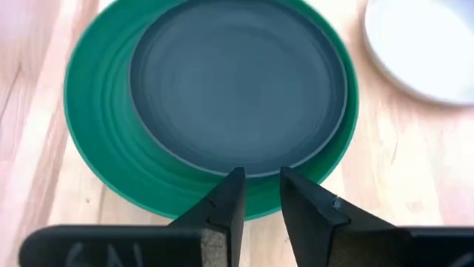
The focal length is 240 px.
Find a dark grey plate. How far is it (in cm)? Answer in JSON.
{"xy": [239, 82], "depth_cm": 22.8}
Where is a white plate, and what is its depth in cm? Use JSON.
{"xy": [418, 30], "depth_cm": 30.0}
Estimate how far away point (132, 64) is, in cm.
20.7
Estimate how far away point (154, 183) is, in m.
0.18
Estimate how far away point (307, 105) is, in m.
0.22
